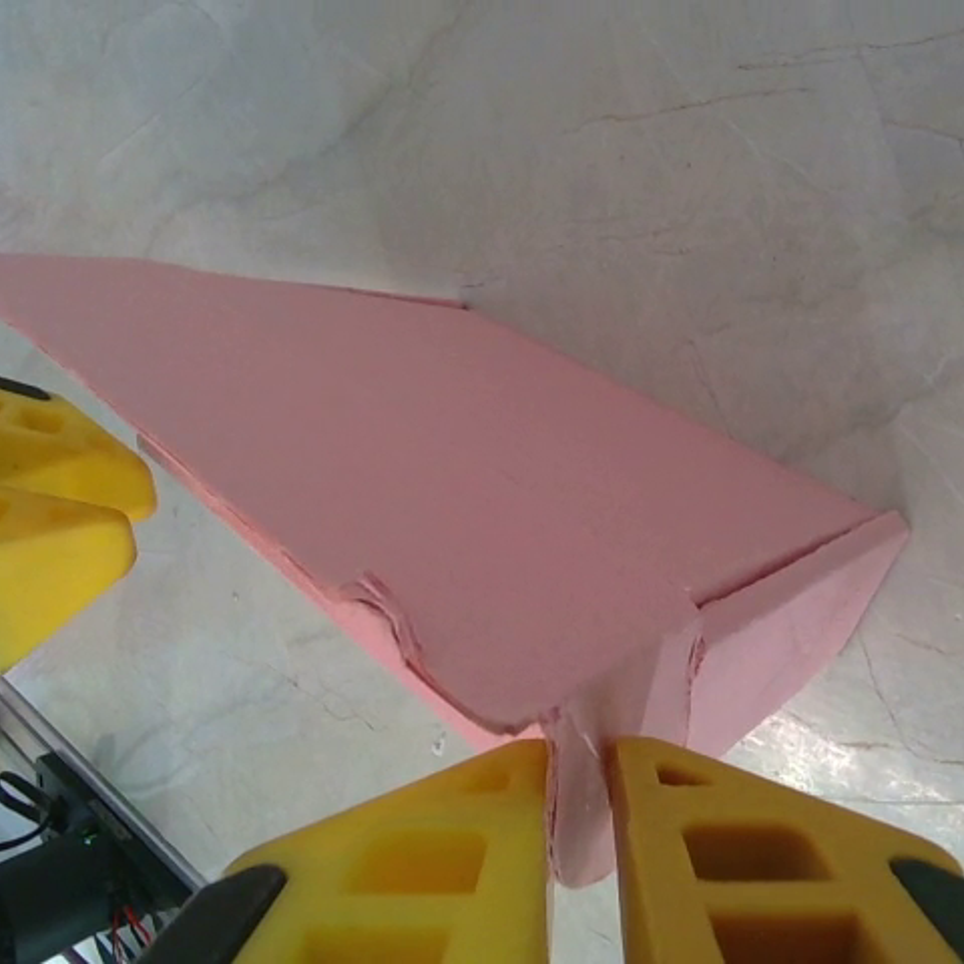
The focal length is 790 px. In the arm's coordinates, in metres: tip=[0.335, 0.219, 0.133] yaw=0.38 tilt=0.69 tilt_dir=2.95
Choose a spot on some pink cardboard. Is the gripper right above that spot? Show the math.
Pink cardboard: at (567, 561)
Where the gripper would land: (581, 782)
Error right in the image ~ -0.008 m
Error up in the image ~ 0.024 m
Image right, in the arm's axes = (cos(yaw), sin(yaw)) = (cos(0.38), sin(0.38)) = (0.929, 0.371)
Image up, in the arm's axes = (-sin(yaw), cos(yaw)) = (-0.371, 0.929)
Move = error right * image right + error up * image up = -0.008 * (0.929, 0.371) + 0.024 * (-0.371, 0.929) = (-0.016, 0.019) m
New position = tip + move = (0.335, 0.219) + (-0.016, 0.019) = (0.319, 0.238) m
Length of the move = sqrt((-0.016)**2 + 0.019**2) = 0.025 m
Lined up (within 0.02 m)? 0.025 >= 0.02, so no
